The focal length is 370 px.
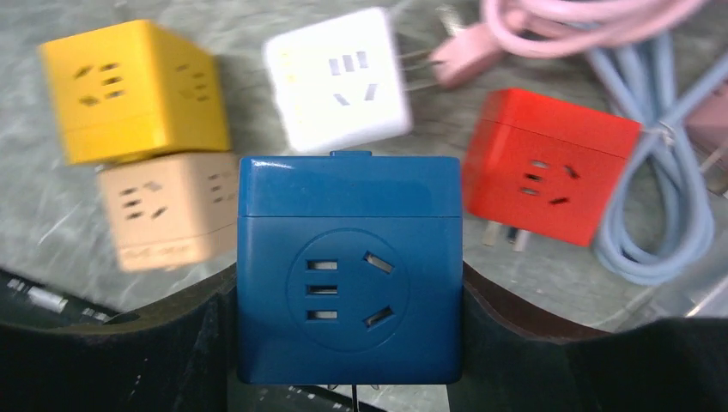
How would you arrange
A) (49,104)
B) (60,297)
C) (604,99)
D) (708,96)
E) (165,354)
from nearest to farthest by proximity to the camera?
(165,354) → (708,96) → (604,99) → (49,104) → (60,297)

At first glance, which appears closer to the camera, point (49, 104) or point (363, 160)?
point (363, 160)

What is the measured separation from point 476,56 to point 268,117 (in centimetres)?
12.7

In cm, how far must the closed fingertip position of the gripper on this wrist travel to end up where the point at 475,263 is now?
11.8

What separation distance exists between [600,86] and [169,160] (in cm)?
23.3

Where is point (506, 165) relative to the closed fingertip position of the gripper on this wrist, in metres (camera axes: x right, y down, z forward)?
(0.065, -0.036, 0.013)

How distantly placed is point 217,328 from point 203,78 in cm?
17.1

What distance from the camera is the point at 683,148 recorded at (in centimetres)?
18.2

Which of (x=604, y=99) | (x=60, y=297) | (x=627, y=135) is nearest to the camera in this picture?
(x=627, y=135)

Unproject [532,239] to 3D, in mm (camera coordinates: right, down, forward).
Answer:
(101, 22, 232)

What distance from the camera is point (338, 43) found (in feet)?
0.529

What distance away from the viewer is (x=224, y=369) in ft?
0.280

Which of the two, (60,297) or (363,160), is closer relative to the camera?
(363,160)

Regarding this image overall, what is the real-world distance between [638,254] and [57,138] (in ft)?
1.235

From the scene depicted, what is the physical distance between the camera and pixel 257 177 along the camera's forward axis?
9.3 centimetres

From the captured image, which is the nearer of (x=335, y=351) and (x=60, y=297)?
(x=335, y=351)

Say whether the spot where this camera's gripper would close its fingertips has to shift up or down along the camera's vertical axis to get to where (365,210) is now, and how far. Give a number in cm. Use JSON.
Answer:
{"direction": "up", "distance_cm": 1.7}

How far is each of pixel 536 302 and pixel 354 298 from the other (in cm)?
19.2

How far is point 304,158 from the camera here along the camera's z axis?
9.6 centimetres

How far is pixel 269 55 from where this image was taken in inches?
6.54

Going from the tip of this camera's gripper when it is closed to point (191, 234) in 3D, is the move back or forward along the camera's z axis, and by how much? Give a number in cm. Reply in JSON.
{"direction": "forward", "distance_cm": 4.0}

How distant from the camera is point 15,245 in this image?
277 mm

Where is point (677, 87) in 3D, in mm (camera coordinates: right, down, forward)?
(166, -63, 199)

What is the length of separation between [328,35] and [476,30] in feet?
0.223

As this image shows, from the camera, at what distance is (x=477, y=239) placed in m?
0.235

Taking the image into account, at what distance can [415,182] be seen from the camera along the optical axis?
3.73 inches

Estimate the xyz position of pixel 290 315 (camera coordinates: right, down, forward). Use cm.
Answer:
(-2.0, 2.7, 9.1)
